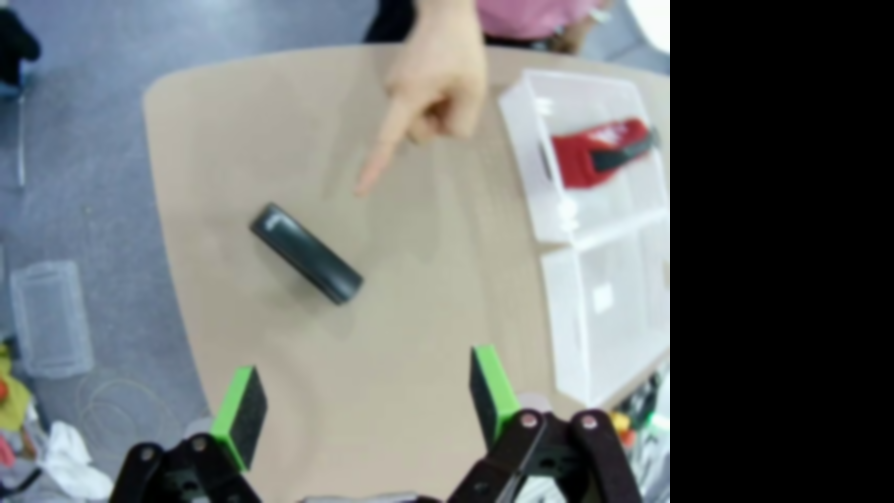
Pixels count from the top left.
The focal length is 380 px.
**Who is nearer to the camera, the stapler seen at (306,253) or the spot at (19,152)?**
stapler seen at (306,253)

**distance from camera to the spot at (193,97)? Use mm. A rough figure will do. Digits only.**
356

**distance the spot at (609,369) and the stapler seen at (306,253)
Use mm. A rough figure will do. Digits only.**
482

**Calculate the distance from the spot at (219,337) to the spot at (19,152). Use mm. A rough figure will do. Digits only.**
1372

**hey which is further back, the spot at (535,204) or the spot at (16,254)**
spot at (16,254)

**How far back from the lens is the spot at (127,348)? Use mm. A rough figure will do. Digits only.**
1129

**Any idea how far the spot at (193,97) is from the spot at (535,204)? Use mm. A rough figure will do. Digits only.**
421

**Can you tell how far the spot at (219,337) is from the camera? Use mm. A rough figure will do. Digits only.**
360

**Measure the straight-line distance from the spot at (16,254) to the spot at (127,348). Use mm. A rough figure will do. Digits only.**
573

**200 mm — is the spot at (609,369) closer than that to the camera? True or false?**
False.

